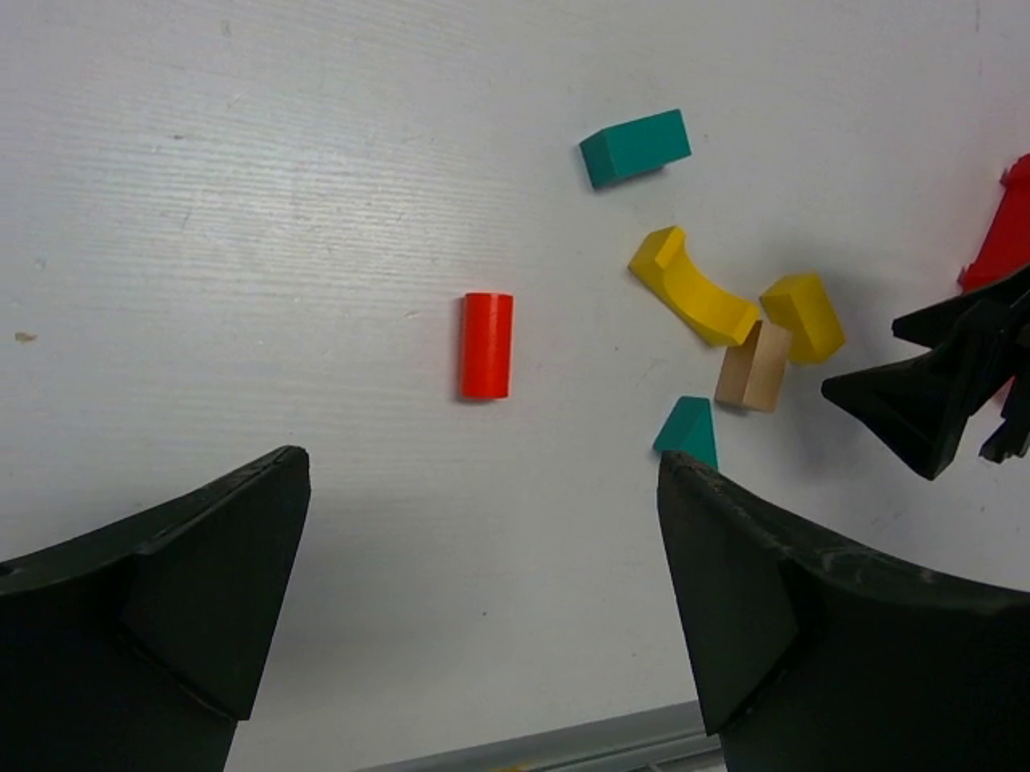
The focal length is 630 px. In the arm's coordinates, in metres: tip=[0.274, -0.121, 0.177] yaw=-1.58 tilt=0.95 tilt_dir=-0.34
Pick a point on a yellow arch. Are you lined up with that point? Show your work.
Yellow arch: pixel (720, 317)
Where the gripper would land, going straight down: (348, 425)
Gap right in the picture ≈ 0.203 m
Gap up in the picture ≈ 0.058 m
Picture right, in the arm's axes = (cos(yaw), sin(yaw)) = (cos(-1.58), sin(-1.58)) = (-0.009, -1.000)
Picture up, in the arm's axes = (-sin(yaw), cos(yaw)) = (1.000, -0.009)
Move = gap right × picture right + gap up × picture up = 0.203 × (-0.009, -1.000) + 0.058 × (1.000, -0.009) = (0.056, -0.204) m
New position = tip + move = (0.274, -0.121) + (0.056, -0.204) = (0.330, -0.325) m
Distance to move = √(0.056² + (-0.204)²) = 0.212 m
Lined up (within 0.02 m)? 0.212 ≥ 0.02, so no
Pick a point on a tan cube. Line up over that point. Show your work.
Tan cube: pixel (757, 362)
Where the gripper would land, going straight down: (348, 425)
Gap right in the picture ≈ 0.226 m
Gap up in the picture ≈ 0.033 m
Picture right, in the arm's axes = (cos(yaw), sin(yaw)) = (cos(-1.58), sin(-1.58)) = (-0.009, -1.000)
Picture up, in the arm's axes = (-sin(yaw), cos(yaw)) = (1.000, -0.009)
Move = gap right × picture right + gap up × picture up = 0.226 × (-0.009, -1.000) + 0.033 × (1.000, -0.009) = (0.031, -0.226) m
New position = tip + move = (0.274, -0.121) + (0.031, -0.226) = (0.305, -0.347) m
Distance to move = √(0.031² + (-0.226)²) = 0.228 m
Already lined up (within 0.02 m)? 0.228 ≥ 0.02, so no
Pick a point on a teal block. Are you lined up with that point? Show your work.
Teal block: pixel (631, 148)
Where the gripper would land, going straight down: (348, 425)
Gap right in the picture ≈ 0.136 m
Gap up in the picture ≈ 0.140 m
Picture right, in the arm's axes = (cos(yaw), sin(yaw)) = (cos(-1.58), sin(-1.58)) = (-0.009, -1.000)
Picture up, in the arm's axes = (-sin(yaw), cos(yaw)) = (1.000, -0.009)
Move = gap right × picture right + gap up × picture up = 0.136 × (-0.009, -1.000) + 0.140 × (1.000, -0.009) = (0.139, -0.137) m
New position = tip + move = (0.274, -0.121) + (0.139, -0.137) = (0.413, -0.258) m
Distance to move = √(0.139² + (-0.137)²) = 0.195 m
Lined up (within 0.02 m)? 0.195 ≥ 0.02, so no
